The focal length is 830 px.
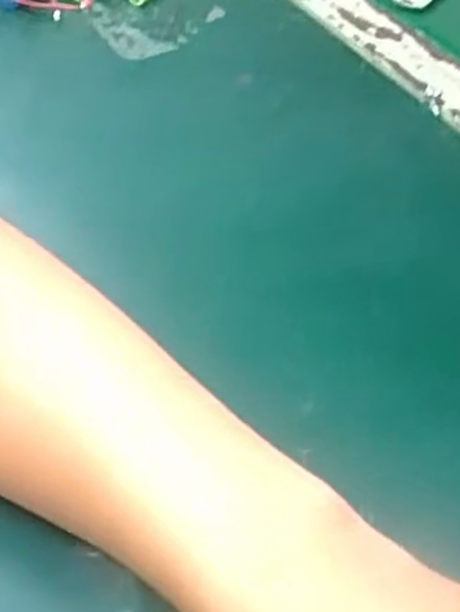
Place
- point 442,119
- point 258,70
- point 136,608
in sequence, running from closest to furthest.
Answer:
point 136,608, point 442,119, point 258,70

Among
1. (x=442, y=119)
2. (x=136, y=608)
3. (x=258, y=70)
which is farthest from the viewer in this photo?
(x=258, y=70)

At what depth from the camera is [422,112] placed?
459mm

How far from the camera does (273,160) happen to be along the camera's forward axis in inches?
19.28

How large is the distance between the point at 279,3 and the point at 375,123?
0.135 meters

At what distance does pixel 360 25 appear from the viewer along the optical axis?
0.534 m

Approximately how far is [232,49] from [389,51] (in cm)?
9.8

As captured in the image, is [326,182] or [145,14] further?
[145,14]

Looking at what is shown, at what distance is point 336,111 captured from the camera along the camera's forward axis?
47.8 cm

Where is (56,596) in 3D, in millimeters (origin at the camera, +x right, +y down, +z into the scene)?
(-57, 95, 278)

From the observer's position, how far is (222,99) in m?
0.500

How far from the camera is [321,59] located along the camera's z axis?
498 millimetres

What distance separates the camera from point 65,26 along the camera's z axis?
51.6 cm

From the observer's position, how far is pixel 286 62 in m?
0.499

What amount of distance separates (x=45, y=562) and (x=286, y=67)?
328 millimetres

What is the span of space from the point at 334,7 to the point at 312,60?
70 mm

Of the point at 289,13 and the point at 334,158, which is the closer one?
the point at 334,158

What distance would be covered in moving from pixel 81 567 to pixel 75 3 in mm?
384

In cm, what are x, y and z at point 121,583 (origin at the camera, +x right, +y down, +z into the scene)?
(-3.6, 9.0, 27.7)

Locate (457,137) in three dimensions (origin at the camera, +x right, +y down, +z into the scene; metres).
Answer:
(0.123, -0.091, 0.444)

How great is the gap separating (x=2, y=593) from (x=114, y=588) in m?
0.038

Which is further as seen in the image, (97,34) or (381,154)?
(97,34)

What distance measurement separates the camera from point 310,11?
534mm
